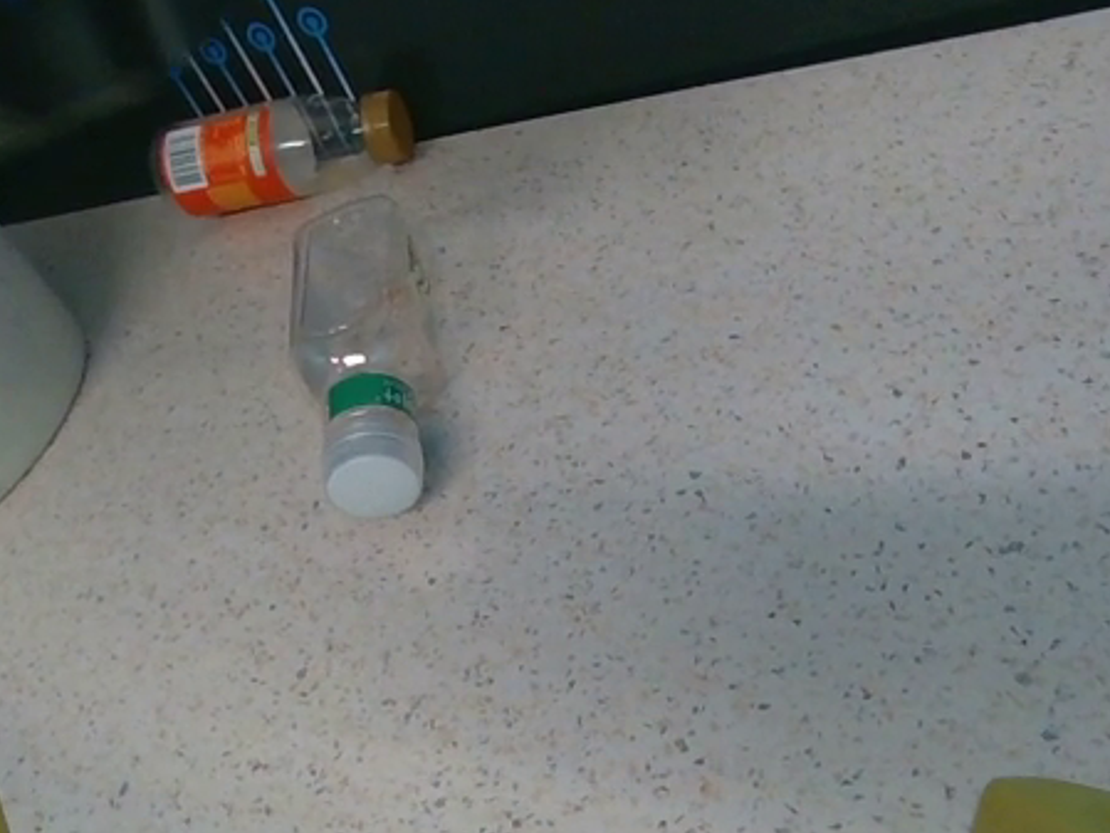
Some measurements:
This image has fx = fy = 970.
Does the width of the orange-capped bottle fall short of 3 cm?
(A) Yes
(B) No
(B)

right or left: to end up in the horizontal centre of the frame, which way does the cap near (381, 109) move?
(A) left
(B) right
(B)

